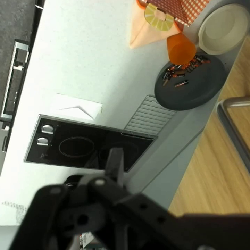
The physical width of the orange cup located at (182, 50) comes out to 8.1 centimeters.
